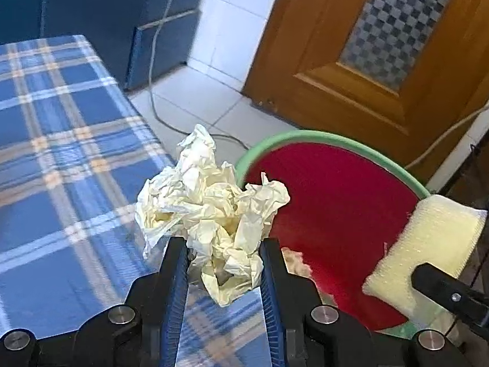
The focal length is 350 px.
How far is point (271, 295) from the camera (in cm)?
9.0
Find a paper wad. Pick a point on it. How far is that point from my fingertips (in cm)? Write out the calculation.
Where the fingertips would meet: pixel (226, 248), depth ≈ 13.1 cm
Paper wad: pixel (195, 200), depth ≈ 12.0 cm
Ahead = object depth − fingertip depth = 12.0 − 13.1 = -1.1 cm
Right of the fingertips ≈ -1.1 cm
Down from the fingertips ≈ -2.0 cm
Straight-line distance = √(ahead² + right² + down²) = √((-1.1)² + (-1.1)² + (-2.0)²) = 2.5 cm
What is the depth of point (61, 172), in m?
0.234
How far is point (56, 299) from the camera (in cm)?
16.9
